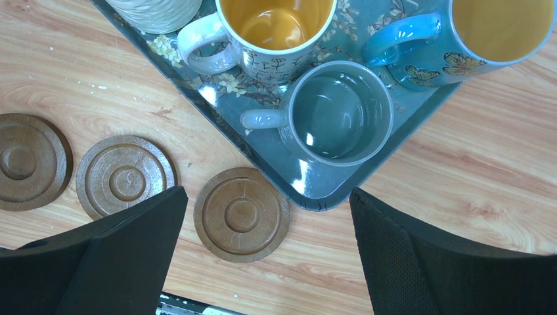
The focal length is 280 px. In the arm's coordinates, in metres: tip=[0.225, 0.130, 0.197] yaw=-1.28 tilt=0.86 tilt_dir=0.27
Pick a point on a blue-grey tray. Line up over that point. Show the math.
Blue-grey tray: pixel (316, 184)
Spot straight below the gripper: (266, 173)
Gap right in the image: about 0.057 m
Gap up in the image: about -0.014 m
Image right, in the arm's axes = (cos(yaw), sin(yaw)) = (cos(-1.28), sin(-1.28)) = (0.287, -0.958)
Image up, in the arm's axes = (-sin(yaw), cos(yaw)) = (0.958, 0.287)
Move = gap right * image right + gap up * image up = 0.057 * (0.287, -0.958) + (-0.014) * (0.958, 0.287) = (0.003, -0.059) m
New position = tip + move = (0.225, 0.130) + (0.003, -0.059) = (0.228, 0.071) m
Distance to move = sqrt(0.003^2 + (-0.059)^2) = 0.059 m
Already lined up (within 0.02 m)? 0.059 >= 0.02, so no
